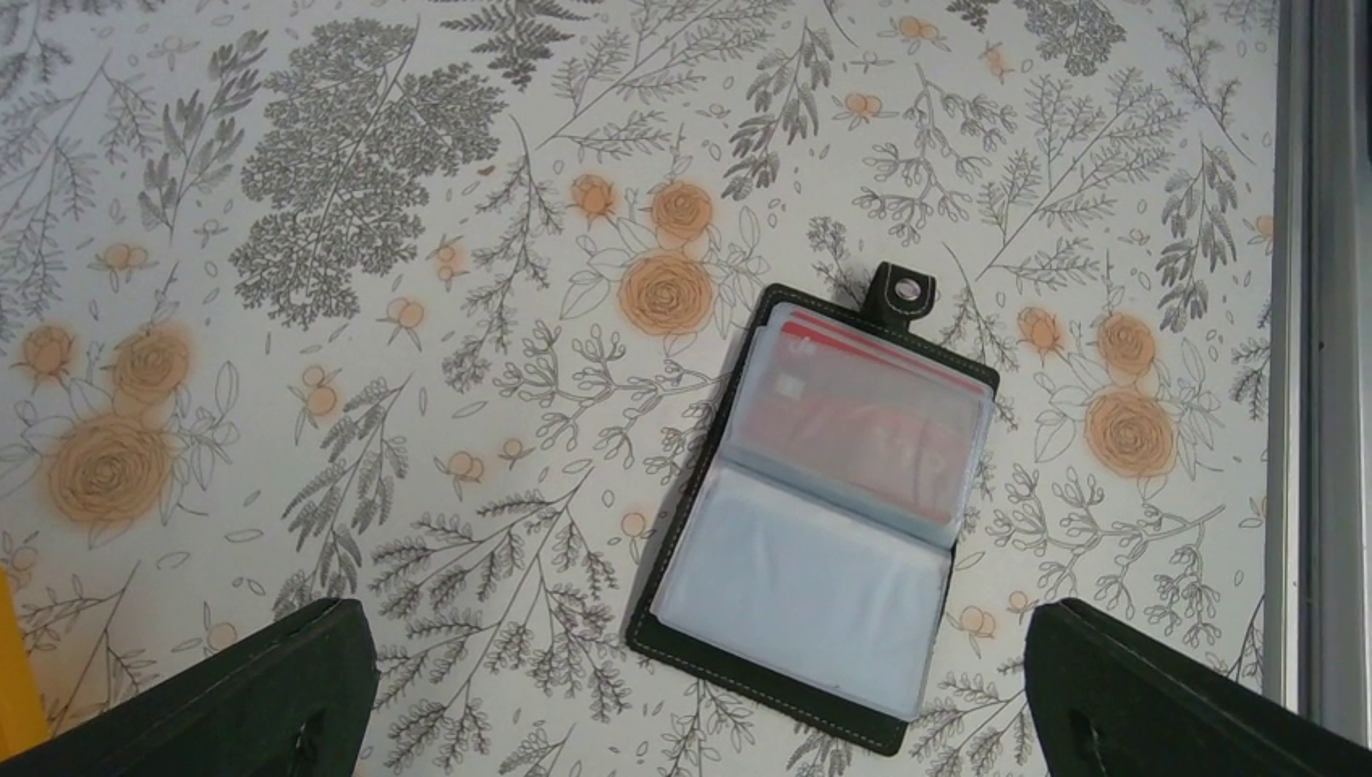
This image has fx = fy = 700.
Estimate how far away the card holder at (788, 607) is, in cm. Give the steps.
True size ≈ 17.2 cm
Edge pixels: (759, 699), (930, 278)
Apparent size = √((930 − 759)² + (699 − 278)²) = 454 px
Depth = focal length × true size / apparent size = 700 × 17.2 / 454 = 26.5 cm
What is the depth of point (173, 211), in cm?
28.9
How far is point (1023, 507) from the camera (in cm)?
27.9
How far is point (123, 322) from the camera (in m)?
0.273
